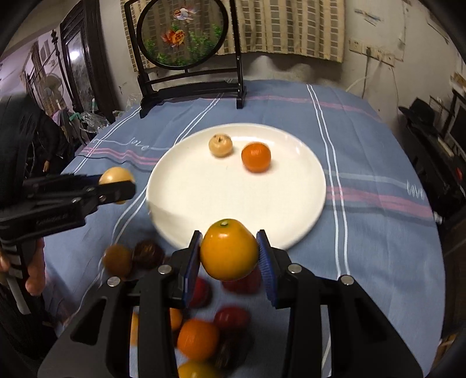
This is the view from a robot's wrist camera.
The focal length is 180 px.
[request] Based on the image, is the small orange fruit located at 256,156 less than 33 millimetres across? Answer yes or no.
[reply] no
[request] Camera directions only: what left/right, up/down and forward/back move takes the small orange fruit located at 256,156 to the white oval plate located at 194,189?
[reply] left 91 millimetres, down 47 millimetres, forward 15 millimetres
